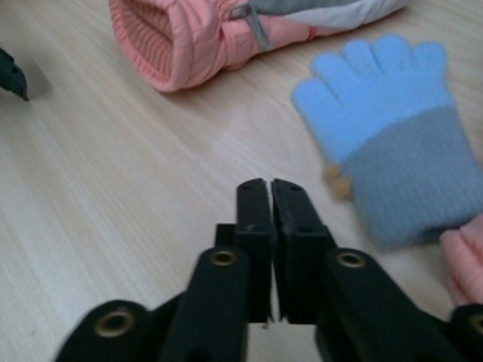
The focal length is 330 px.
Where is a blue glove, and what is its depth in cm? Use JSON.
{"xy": [399, 136], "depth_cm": 16.0}
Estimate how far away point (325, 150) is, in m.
0.17
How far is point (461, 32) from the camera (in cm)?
21.2
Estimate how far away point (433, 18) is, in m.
0.22
